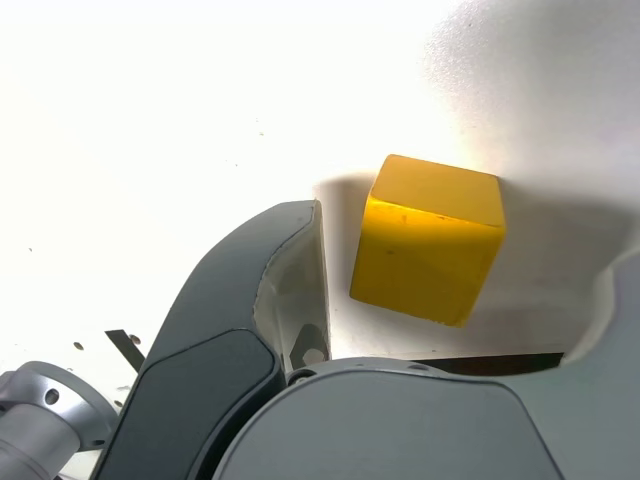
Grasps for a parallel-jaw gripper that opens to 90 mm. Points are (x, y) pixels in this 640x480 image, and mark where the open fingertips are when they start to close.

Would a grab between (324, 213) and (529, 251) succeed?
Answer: Yes

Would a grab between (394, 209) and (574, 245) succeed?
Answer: No

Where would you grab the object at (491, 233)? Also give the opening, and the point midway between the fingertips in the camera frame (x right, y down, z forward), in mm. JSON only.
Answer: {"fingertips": [[343, 203], [512, 241]], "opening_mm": 63, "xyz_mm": [40, -7, 146]}

